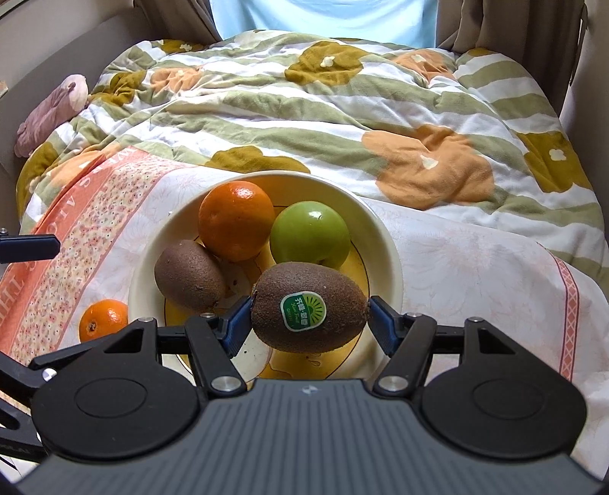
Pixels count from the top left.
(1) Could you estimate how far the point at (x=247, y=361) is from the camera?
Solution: ~180 millimeters
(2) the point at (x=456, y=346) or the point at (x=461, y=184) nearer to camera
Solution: The point at (x=456, y=346)
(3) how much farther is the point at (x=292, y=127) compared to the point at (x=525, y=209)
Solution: ~191 millimeters
